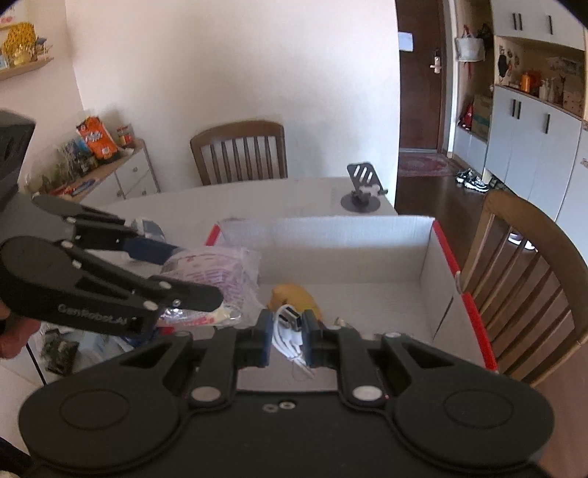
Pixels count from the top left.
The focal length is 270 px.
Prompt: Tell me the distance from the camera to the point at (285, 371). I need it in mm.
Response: 285 mm

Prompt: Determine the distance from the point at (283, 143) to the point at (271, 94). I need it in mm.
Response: 242 mm

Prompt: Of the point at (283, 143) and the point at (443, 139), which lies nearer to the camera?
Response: The point at (283, 143)

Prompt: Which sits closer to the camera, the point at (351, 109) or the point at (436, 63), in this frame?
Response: The point at (351, 109)

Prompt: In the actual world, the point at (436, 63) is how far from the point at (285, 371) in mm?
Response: 3156 mm

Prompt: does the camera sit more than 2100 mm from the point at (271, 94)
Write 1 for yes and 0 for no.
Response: 0

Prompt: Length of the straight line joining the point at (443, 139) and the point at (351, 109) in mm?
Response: 2152 mm

